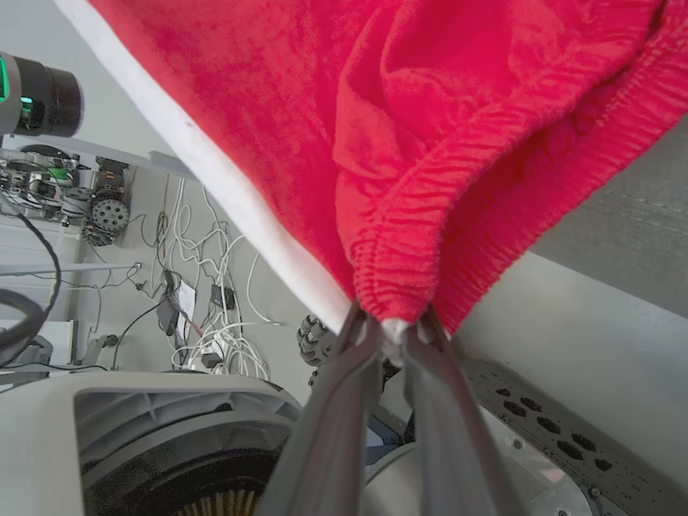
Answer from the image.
Measured from the camera, pixel (290, 313) is 37.1in away.
Measured from the camera, pixel (161, 223) is 70.1in away.
Measured from the camera, pixel (197, 436) is 9.1in away.
Measured from the camera, pixel (250, 439) is 9.9in away.
